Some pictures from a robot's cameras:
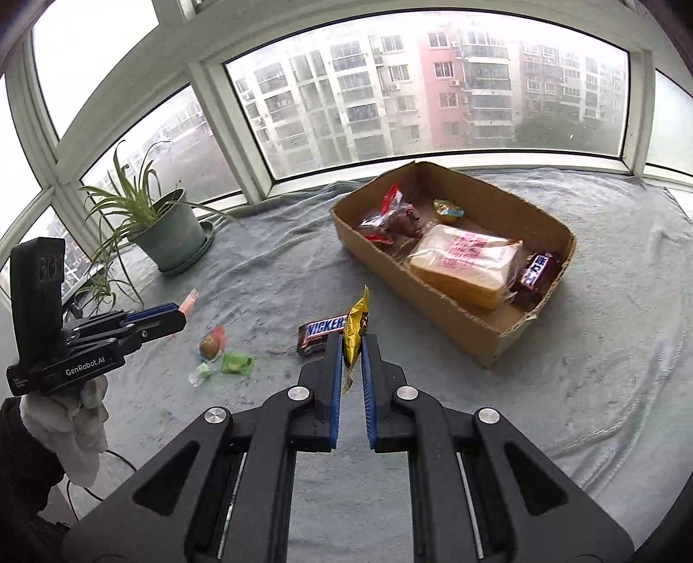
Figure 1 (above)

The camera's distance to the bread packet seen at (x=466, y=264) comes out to 23 cm.
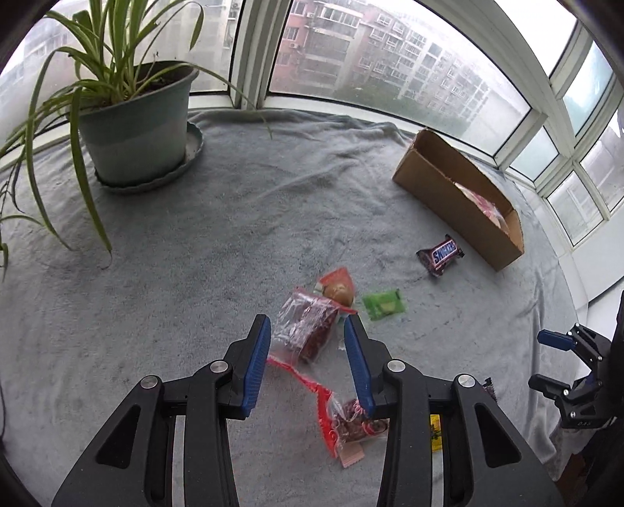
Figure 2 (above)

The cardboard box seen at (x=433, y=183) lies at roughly 30 cm from the camera.
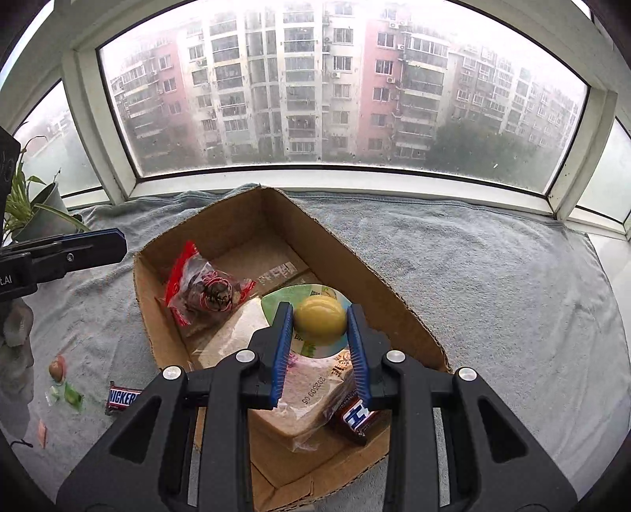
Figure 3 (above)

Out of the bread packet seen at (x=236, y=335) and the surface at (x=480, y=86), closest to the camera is the bread packet seen at (x=236, y=335).
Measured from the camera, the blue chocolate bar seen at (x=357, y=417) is 14 cm away.
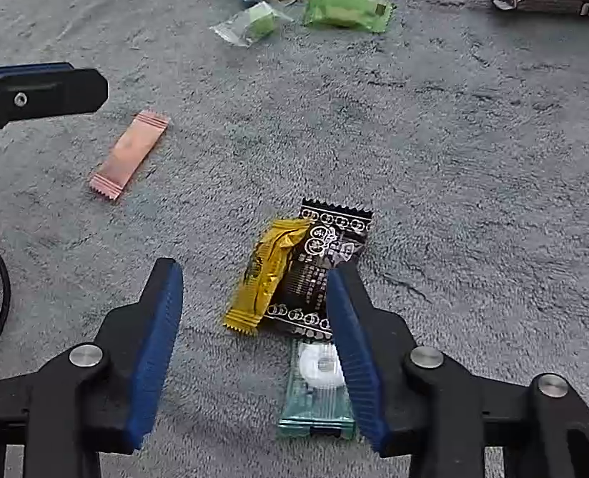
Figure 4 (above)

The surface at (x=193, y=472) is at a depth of 14 cm.
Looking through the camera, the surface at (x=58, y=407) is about 6 cm away.
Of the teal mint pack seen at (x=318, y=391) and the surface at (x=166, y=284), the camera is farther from the teal mint pack seen at (x=318, y=391).
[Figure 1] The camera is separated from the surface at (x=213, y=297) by 37 cm.
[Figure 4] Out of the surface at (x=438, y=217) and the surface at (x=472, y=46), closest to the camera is the surface at (x=438, y=217).
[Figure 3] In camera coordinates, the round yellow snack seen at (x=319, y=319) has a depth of 10 cm.
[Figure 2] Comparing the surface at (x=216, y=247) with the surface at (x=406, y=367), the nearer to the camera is the surface at (x=406, y=367).
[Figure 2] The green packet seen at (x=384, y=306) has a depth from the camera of 22 cm.
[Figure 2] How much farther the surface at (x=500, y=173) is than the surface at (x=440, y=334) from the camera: 40 cm.
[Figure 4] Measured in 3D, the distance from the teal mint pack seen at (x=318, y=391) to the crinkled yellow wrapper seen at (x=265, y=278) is 4 cm.
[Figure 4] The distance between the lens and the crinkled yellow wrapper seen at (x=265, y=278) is 16 cm.
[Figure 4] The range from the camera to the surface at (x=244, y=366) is 16 cm.
